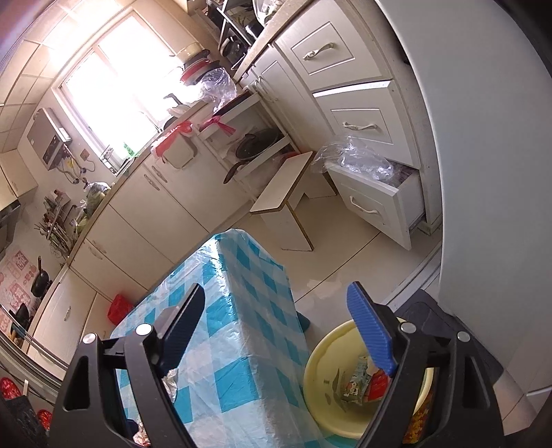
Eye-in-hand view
Which sits closer to the camera, the spot at pixel (408, 159) or the spot at pixel (181, 315), in this frame? Return JSON.
=> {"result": "spot at pixel (181, 315)"}
does the camera sit more than 90 cm from the spot at pixel (237, 186)
Return JSON.
=> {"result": true}
Guess how far the spot at pixel (265, 245) is from the lens. [cm] Return JSON.
=> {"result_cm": 107.8}
how far the spot at pixel (114, 258) from the spot at pixel (181, 315)
[cm] Return JSON.
=> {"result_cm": 162.1}
What's the depth to the spot at pixel (115, 205) (cm)? Return JSON.
=> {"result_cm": 108.4}
